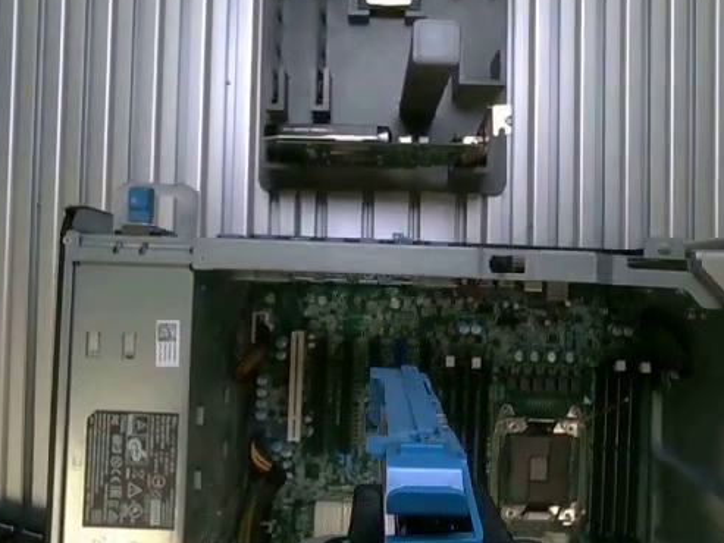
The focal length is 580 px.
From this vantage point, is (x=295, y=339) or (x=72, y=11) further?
(x=72, y=11)

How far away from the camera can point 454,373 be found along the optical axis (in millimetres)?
465

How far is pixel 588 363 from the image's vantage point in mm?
465

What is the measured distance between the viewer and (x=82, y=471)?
0.319m

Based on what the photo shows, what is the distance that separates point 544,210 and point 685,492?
242 mm

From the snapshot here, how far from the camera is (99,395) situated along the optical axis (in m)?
0.319

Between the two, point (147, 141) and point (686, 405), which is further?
point (147, 141)

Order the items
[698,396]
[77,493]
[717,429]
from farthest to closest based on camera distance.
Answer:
[698,396], [717,429], [77,493]

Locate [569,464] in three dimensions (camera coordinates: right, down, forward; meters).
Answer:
(0.169, 0.157, 0.462)

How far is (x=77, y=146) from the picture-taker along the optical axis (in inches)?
19.23

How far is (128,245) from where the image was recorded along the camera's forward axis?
1.047 ft

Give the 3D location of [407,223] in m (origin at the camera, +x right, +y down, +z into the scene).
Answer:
(0.038, -0.040, 0.485)

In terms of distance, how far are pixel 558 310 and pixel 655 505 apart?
17.7cm

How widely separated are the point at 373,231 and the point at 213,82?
183mm

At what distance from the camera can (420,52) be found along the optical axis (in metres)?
0.346

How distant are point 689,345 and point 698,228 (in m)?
0.123

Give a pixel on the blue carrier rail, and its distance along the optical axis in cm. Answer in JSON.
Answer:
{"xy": [423, 507], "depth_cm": 11.9}

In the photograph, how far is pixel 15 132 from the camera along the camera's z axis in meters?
0.491
